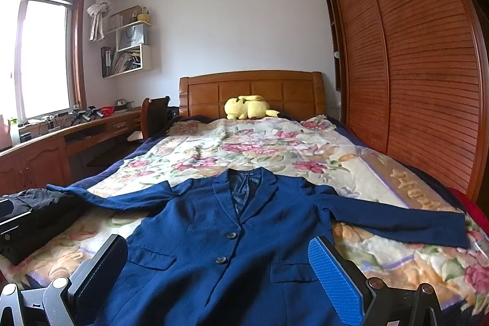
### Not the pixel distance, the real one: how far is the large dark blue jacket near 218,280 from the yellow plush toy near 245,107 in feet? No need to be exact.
5

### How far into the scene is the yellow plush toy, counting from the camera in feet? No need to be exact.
6

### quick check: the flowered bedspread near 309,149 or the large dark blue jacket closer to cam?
large dark blue jacket

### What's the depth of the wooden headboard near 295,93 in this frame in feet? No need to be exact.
6

